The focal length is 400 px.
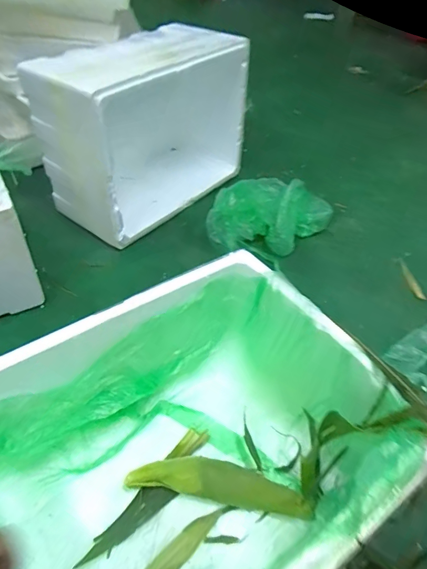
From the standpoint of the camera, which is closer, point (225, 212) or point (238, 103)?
point (225, 212)

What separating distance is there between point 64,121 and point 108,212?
25.6cm

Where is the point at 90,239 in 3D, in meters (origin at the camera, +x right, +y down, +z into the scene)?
(-0.372, -0.136, 1.224)

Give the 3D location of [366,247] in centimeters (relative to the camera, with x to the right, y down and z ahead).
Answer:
(47.0, -11.4, 124.3)

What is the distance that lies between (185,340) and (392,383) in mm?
373

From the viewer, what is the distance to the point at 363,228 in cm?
130.9

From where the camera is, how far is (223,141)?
142.9 centimetres

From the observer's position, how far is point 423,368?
95.8 cm

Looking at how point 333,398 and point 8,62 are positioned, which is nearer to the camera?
point 333,398

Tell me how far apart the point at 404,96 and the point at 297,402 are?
208.2cm

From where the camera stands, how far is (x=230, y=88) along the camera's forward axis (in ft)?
4.26

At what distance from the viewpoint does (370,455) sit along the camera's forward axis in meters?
0.47

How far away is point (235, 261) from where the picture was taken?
741 millimetres

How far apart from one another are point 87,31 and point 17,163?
1.794 feet

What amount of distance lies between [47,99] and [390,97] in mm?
1878

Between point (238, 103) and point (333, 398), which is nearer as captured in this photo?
point (333, 398)

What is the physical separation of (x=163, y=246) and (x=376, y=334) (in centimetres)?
64.0

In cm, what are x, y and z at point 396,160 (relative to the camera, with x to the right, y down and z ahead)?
(76.0, -51.6, 167.6)

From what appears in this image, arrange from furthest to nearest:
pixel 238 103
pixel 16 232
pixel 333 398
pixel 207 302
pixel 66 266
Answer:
1. pixel 238 103
2. pixel 66 266
3. pixel 16 232
4. pixel 207 302
5. pixel 333 398

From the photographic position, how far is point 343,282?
1.14m

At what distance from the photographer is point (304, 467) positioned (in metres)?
0.70

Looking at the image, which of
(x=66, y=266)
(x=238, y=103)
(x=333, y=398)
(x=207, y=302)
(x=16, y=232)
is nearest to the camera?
(x=333, y=398)

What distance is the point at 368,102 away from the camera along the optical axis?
218.2cm
